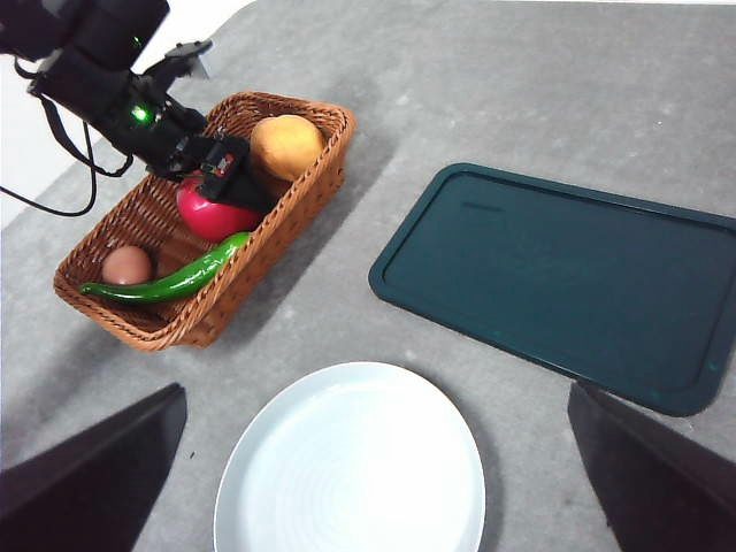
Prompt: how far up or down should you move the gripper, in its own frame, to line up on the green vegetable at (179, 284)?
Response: The gripper's vertical error to the green vegetable at (179, 284), expressed in its own frame, is 107 millimeters down.

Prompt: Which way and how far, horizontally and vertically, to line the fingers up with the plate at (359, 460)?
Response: 13 millimeters left and 179 millimeters down should do it.

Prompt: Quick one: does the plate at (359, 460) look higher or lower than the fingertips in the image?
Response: The plate at (359, 460) is lower in the image.

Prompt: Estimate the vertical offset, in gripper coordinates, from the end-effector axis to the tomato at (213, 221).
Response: In the gripper's own frame, the vertical correction needed to align with the tomato at (213, 221) is 53 millimeters down.

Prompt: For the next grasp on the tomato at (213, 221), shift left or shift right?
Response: Left, that's it.

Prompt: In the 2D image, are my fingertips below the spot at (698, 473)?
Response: No.

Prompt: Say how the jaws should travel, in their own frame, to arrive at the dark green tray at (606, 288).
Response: In the end effector's frame, the offset from the fingertips to the dark green tray at (606, 288) is 167 millimeters right, 75 millimeters down and 246 millimeters forward.

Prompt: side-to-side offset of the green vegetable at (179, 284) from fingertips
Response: Best guess: 178 millimeters left.

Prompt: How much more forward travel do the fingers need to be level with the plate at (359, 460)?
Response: Something like 185 millimeters.

